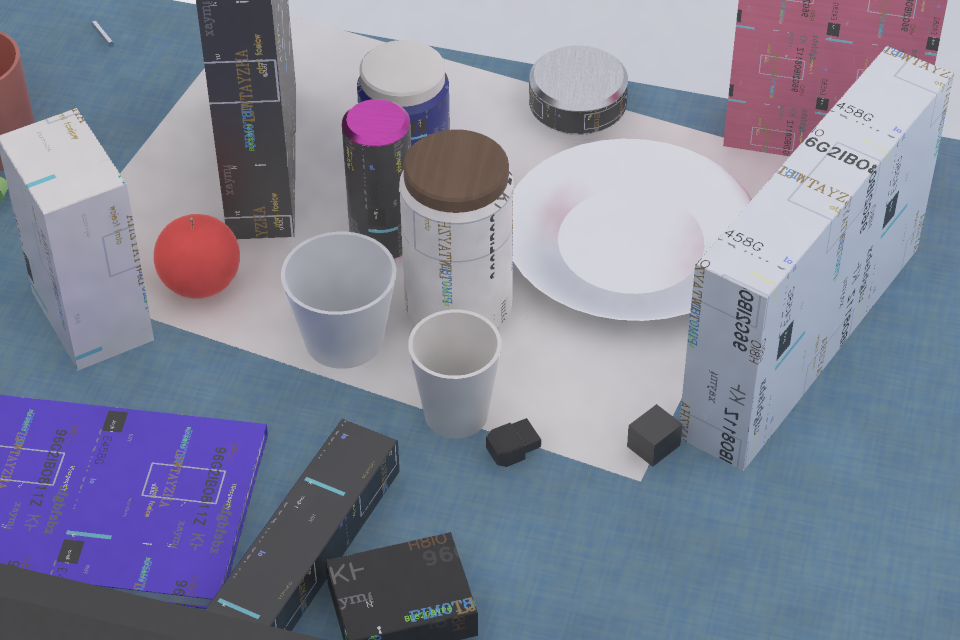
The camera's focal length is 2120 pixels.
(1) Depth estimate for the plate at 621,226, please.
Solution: I'd say 5.7 ft.
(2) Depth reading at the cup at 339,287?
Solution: Somewhere near 5.5 ft.
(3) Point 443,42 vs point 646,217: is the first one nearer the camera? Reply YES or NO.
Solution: NO
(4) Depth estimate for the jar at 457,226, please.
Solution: Roughly 5.1 ft from the viewpoint.
